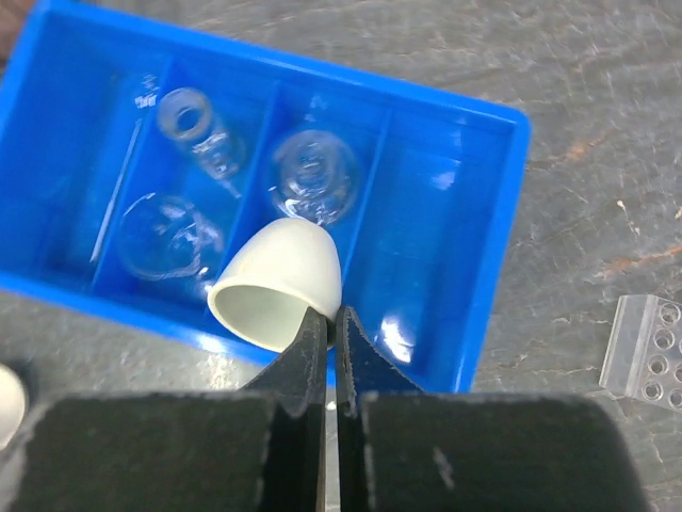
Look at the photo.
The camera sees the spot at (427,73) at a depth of 0.357 metres.
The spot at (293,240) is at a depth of 0.145 metres.
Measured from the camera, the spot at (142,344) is 0.340 metres away.
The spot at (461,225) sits 0.333 metres from the camera.
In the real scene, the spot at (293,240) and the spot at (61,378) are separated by 0.306 metres, point to point.
